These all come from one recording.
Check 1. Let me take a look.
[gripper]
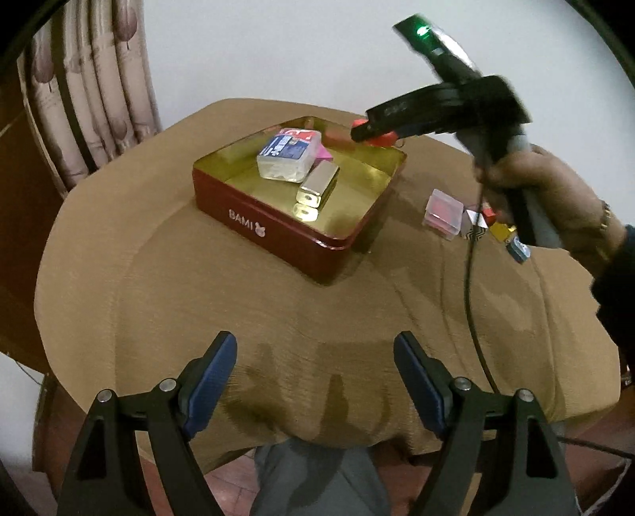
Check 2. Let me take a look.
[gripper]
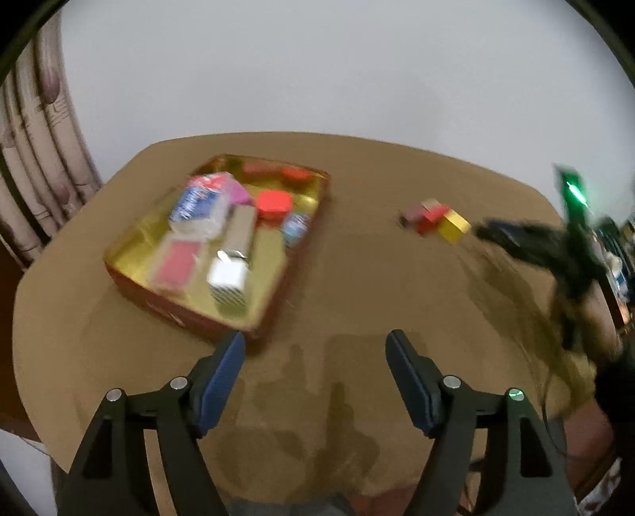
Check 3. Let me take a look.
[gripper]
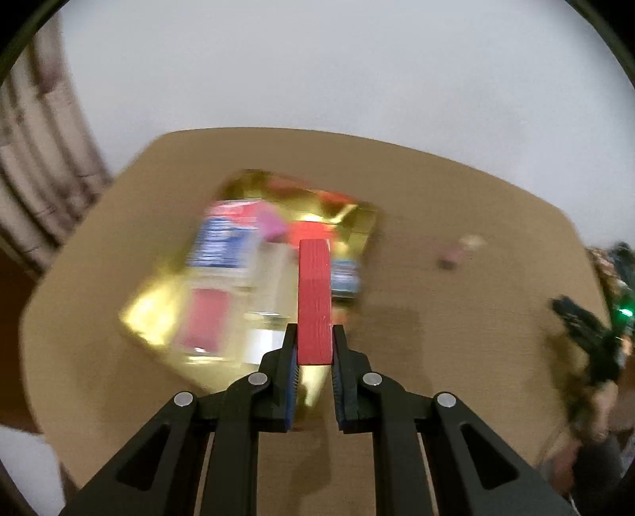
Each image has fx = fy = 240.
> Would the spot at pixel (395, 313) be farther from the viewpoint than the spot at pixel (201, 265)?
Yes.
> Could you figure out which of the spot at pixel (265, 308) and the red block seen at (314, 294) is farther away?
The spot at pixel (265, 308).
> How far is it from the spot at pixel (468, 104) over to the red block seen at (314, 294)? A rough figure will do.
46 cm.
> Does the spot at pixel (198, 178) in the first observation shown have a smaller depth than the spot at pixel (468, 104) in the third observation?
Yes.
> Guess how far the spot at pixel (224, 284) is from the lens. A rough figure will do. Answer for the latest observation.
20 cm.
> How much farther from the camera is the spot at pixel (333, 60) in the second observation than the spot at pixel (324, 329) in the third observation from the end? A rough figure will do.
19 cm.
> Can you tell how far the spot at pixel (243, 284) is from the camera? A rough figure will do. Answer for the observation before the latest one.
18 cm.
